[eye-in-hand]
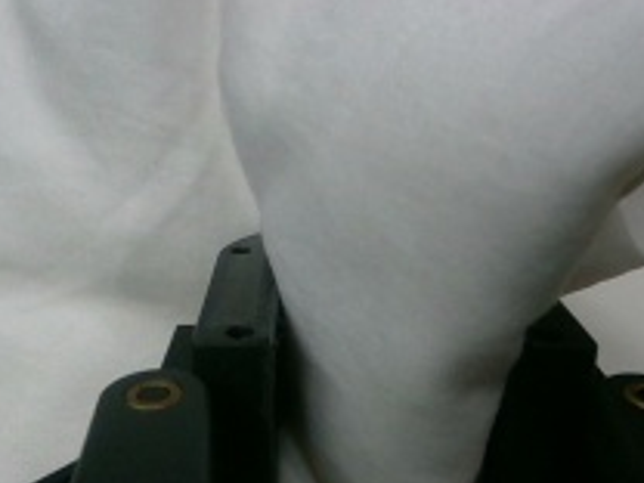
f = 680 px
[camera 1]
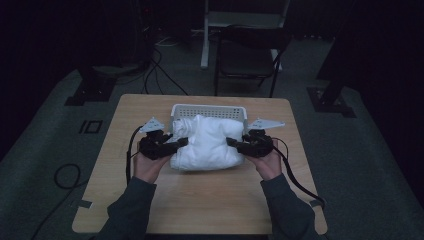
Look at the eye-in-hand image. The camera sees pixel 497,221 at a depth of 5.7 cm.
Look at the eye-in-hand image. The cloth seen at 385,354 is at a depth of 7.0 cm.
